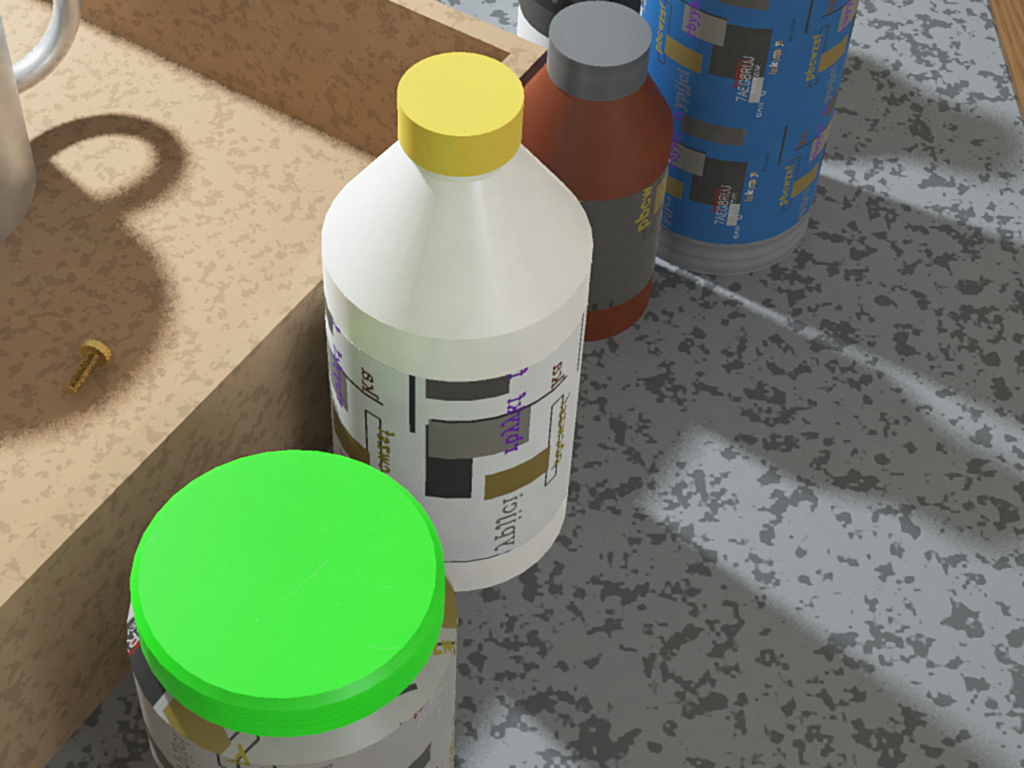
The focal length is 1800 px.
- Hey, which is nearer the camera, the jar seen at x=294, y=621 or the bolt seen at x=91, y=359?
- the jar
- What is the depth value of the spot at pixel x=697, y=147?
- 57.3 centimeters
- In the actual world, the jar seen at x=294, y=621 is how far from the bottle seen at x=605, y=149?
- 20.1 centimeters
